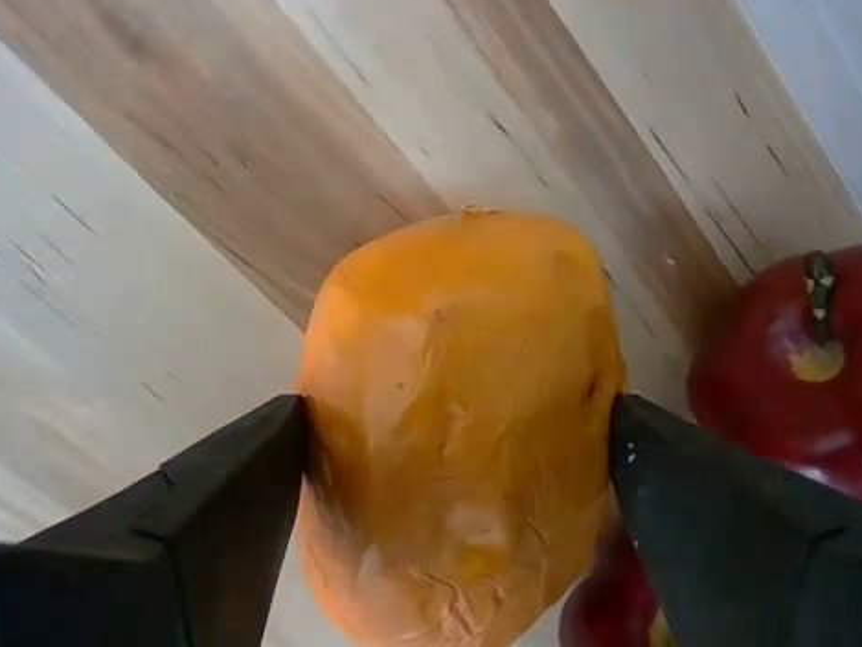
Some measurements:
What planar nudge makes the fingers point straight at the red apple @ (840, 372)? 7.0 centimetres right, 0.9 centimetres up
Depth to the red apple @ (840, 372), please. 10.9 centimetres
